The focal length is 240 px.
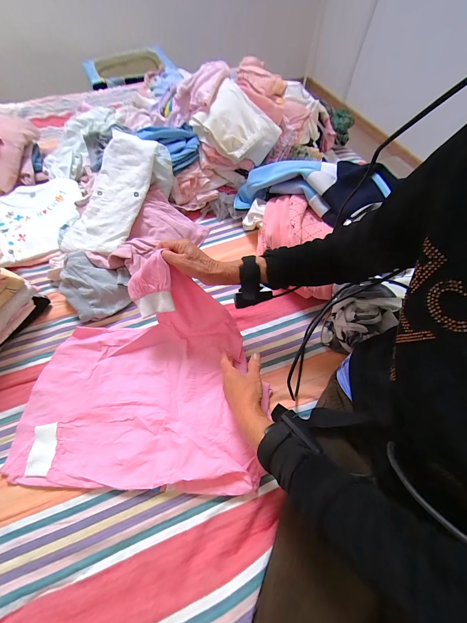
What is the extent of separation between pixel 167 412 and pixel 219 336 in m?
0.175

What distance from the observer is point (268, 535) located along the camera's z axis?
37.3cm

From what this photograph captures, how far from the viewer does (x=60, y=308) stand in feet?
1.866

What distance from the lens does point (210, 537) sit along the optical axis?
1.204 feet

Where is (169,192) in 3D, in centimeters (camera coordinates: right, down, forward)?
(-17.9, -33.1, 66.8)

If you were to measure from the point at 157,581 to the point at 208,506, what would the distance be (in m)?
0.110

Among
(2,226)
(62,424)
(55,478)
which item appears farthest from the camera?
(2,226)

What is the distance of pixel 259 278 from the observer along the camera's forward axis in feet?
1.405

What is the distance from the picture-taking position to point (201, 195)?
700 mm

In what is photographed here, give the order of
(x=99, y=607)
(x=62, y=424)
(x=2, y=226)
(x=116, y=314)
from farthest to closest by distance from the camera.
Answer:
(x=2, y=226) > (x=116, y=314) > (x=62, y=424) > (x=99, y=607)

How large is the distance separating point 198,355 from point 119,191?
460mm

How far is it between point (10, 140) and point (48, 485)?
940 millimetres

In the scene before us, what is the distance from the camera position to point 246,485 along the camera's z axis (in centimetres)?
38.3

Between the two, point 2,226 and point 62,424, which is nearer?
point 62,424

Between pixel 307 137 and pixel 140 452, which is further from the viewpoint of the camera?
pixel 307 137

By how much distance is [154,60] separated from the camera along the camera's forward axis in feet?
5.202

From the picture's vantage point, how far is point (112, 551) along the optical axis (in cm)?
36.4

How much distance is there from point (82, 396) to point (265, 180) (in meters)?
0.629

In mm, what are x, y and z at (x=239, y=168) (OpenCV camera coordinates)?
(18, -410, 687)

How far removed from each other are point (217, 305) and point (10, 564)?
1.659ft

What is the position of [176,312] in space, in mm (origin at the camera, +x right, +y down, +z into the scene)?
(-116, 2, 491)

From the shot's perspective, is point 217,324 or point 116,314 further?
point 116,314

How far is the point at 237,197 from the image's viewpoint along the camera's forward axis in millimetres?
690
